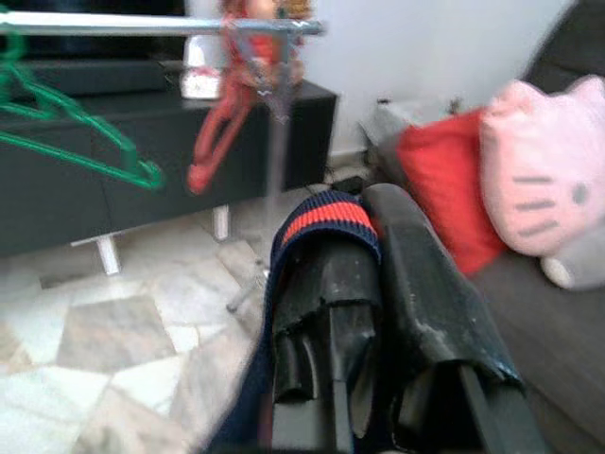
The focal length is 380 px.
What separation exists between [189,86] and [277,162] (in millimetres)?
515

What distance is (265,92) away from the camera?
0.644 meters

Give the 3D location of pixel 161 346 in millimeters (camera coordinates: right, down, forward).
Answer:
(-377, 332, 1015)

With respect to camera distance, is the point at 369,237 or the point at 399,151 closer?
the point at 369,237

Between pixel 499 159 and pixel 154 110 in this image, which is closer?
pixel 499 159

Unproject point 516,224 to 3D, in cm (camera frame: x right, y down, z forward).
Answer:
(40.9, 0.5, 72.7)

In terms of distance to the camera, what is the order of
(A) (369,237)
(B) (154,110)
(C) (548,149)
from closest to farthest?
1. (A) (369,237)
2. (C) (548,149)
3. (B) (154,110)

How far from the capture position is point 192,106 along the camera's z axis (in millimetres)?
1002

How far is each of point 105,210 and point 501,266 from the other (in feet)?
3.176

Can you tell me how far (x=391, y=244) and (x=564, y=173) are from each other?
0.815 m

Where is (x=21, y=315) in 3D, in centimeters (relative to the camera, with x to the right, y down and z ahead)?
(-77.1, 25.7, 104.3)

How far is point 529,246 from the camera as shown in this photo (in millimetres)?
747

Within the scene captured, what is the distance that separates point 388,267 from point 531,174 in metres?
0.771

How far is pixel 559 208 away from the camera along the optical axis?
0.718m

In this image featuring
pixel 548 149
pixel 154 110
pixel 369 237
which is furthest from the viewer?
pixel 154 110

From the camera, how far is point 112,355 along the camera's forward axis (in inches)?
38.53

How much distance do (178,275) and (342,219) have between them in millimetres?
1250

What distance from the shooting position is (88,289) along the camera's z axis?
1.139 metres

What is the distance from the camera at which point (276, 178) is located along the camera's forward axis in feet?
2.321

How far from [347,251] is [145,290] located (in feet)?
3.997

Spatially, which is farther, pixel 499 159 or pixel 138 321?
pixel 138 321

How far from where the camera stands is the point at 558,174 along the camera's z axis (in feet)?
2.334

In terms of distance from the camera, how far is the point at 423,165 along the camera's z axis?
0.836 meters
